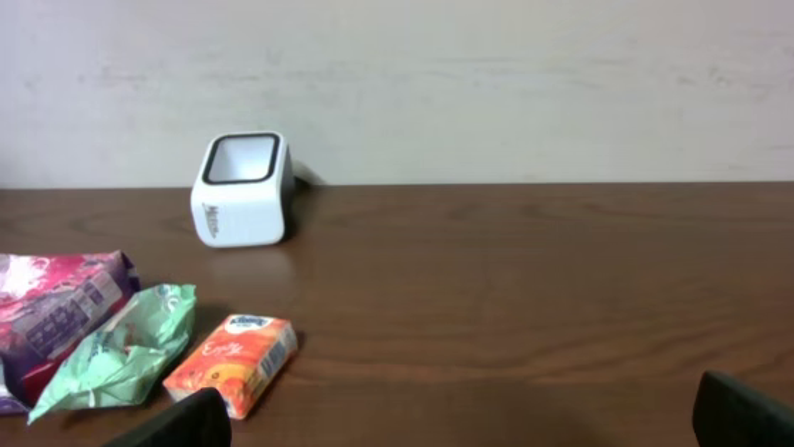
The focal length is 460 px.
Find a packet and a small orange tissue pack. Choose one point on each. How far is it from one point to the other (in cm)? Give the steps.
Packet: at (106, 376), depth ≈ 28.0 cm
Small orange tissue pack: at (232, 365), depth ≈ 29.5 cm
Offset in the image plane ≈ 7.1 cm
Depth offset = 29.5 − 28.0 = 1.5 cm
Distance = √(offset in the image plane² + depth offset²) = √(7.1² + 1.5²) = 7.3 cm
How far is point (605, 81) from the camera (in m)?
0.556
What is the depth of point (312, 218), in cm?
54.0
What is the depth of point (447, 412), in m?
0.300
